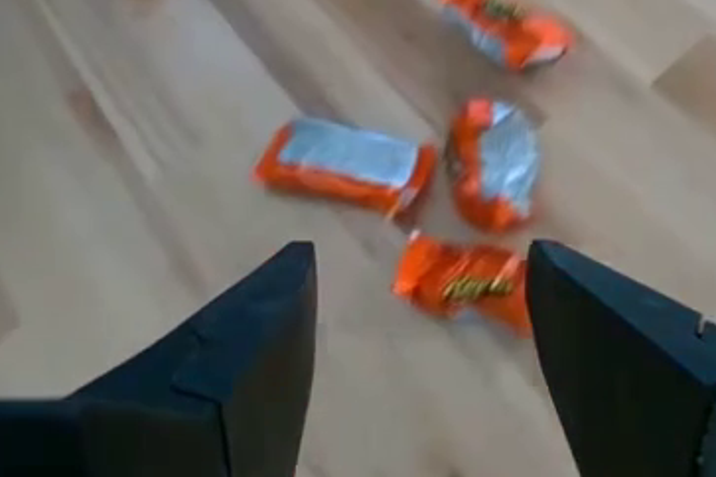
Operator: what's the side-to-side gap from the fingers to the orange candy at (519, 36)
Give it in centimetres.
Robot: 5.7 centimetres right, roughly.
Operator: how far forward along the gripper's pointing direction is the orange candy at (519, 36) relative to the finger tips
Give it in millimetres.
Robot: Roughly 200 millimetres.
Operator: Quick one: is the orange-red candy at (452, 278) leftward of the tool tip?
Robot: No
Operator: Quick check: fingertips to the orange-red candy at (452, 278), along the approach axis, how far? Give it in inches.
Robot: It's 5.3 inches.
